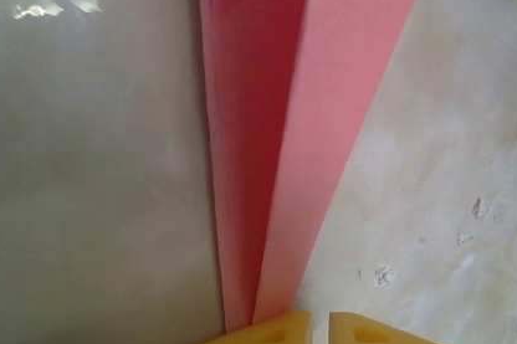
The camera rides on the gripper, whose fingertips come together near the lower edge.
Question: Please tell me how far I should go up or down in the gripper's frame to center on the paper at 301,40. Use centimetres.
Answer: up 5.8 cm

